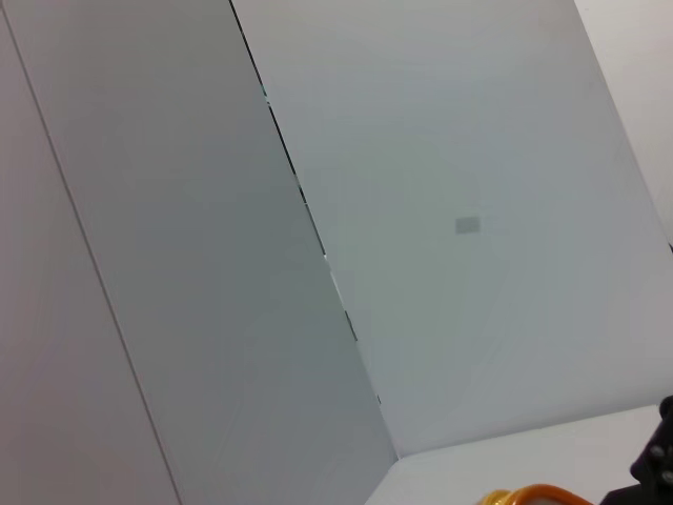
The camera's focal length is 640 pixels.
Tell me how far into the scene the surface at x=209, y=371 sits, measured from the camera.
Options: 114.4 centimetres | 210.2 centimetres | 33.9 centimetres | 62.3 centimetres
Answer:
62.3 centimetres
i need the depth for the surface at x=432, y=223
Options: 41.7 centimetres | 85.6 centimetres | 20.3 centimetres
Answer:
85.6 centimetres
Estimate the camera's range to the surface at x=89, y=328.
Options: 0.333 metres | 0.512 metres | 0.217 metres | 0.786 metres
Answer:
0.512 metres
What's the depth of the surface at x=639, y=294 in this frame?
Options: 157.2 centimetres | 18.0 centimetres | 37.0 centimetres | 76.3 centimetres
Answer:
76.3 centimetres
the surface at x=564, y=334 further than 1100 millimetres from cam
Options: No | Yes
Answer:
No
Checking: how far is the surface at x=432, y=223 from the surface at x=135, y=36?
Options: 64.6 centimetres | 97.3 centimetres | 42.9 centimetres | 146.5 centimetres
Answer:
42.9 centimetres
